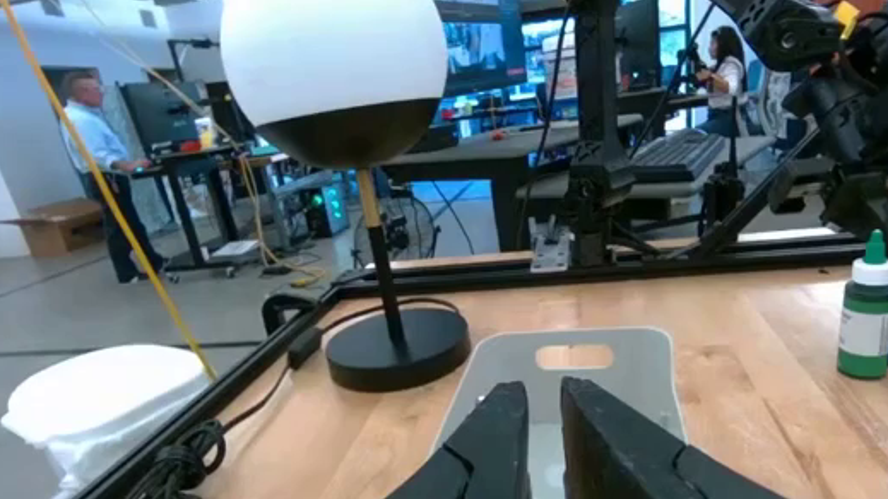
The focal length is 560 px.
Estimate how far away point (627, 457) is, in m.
0.071
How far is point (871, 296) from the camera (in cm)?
42.4
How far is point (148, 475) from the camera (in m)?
0.373
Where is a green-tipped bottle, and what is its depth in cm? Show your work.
Location: (868, 317)
Endpoints: (860, 378), (879, 230)
Apparent size = sqrt((879 - 860)**2 + (378 - 230)**2) = 149 px
True size ~ 11.9 cm
Distance from the camera = focal length * true size / apparent size = 560 * 11.9 / 149 = 44.7 cm
